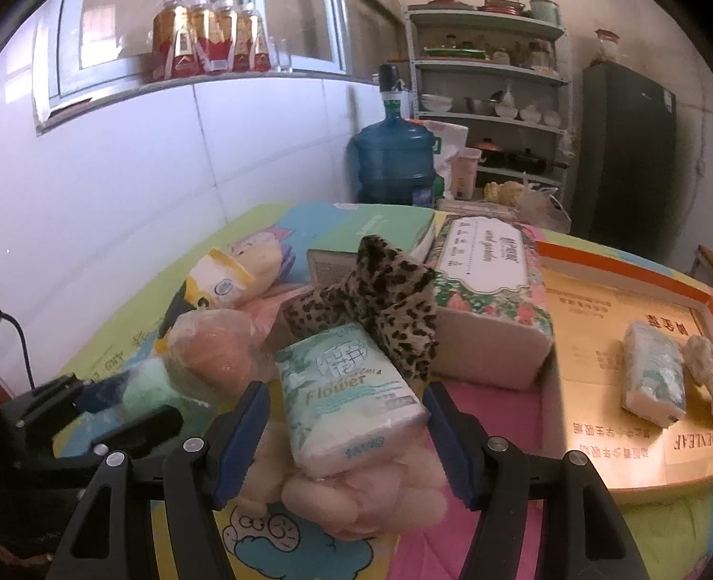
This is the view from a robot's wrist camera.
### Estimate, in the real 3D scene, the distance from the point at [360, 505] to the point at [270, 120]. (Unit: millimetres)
Close to 640 millimeters.

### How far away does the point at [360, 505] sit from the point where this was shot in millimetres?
Approximately 87 millimeters.

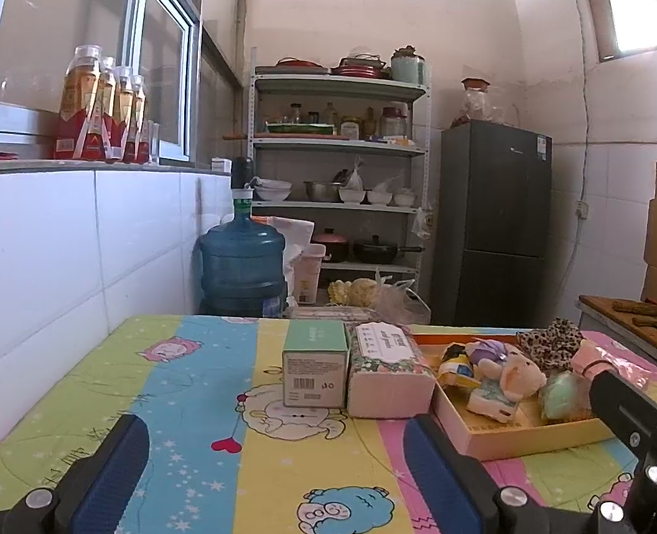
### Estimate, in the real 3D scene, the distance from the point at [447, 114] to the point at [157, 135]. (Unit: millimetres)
Close to 2154 millimeters.

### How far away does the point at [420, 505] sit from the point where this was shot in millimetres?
Approximately 249 millimeters.

